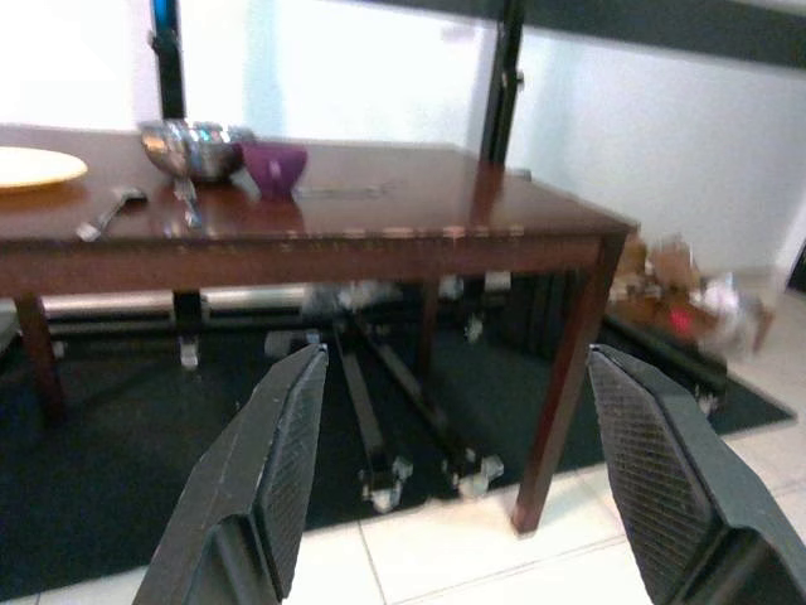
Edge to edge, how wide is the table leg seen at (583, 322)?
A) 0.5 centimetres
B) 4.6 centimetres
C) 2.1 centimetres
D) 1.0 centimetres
B) 4.6 centimetres
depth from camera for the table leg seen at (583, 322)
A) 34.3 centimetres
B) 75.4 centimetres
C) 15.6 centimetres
B) 75.4 centimetres
